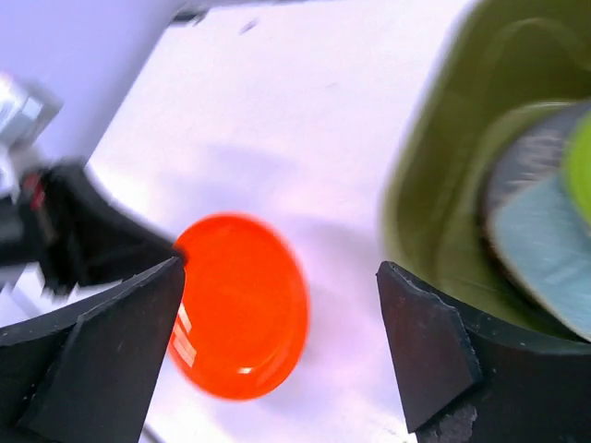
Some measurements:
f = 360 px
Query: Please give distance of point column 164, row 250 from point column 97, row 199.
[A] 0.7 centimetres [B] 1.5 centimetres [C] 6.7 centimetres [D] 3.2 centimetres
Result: [C] 6.7 centimetres
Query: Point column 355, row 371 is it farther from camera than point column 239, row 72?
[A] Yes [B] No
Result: [B] No
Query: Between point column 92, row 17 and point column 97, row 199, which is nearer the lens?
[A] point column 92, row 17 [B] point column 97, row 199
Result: [B] point column 97, row 199
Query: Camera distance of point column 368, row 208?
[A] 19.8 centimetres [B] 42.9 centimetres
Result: [B] 42.9 centimetres
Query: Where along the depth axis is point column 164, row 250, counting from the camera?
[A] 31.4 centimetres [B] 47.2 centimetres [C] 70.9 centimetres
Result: [A] 31.4 centimetres
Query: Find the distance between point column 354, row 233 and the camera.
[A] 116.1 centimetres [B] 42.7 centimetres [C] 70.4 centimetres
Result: [B] 42.7 centimetres
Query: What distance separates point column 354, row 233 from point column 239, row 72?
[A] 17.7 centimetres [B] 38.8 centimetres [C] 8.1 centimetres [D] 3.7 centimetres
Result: [B] 38.8 centimetres
